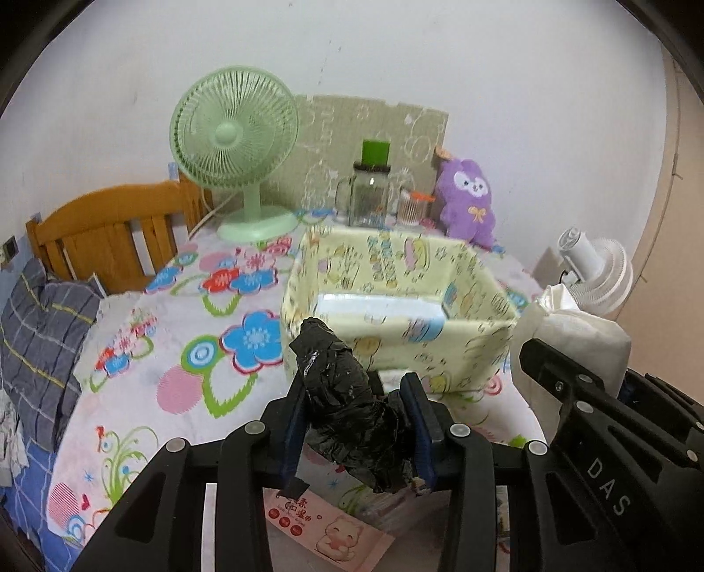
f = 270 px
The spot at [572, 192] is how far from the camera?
607 mm
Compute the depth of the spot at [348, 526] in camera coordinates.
142 mm
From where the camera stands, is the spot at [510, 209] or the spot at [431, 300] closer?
The spot at [431, 300]
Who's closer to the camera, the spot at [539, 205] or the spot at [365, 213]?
The spot at [365, 213]
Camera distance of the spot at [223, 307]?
327 mm
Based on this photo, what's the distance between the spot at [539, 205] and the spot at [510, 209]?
117 mm
